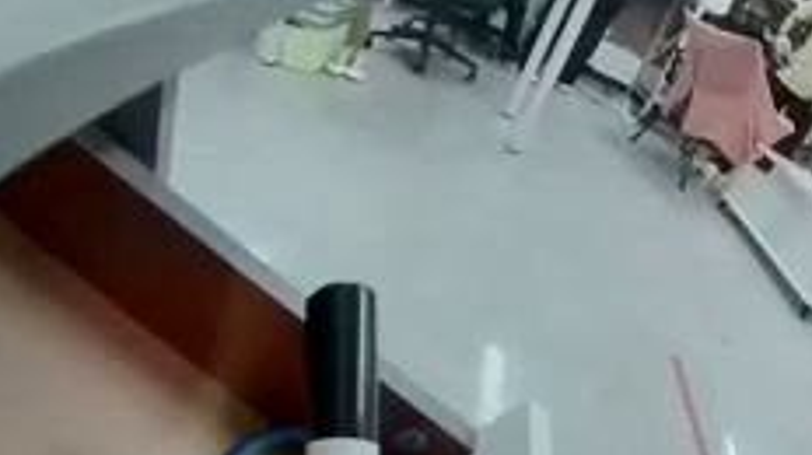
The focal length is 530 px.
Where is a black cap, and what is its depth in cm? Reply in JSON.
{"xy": [341, 313], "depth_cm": 11.5}
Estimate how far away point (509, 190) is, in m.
1.73
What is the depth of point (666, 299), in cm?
152.7
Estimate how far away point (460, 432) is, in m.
0.18
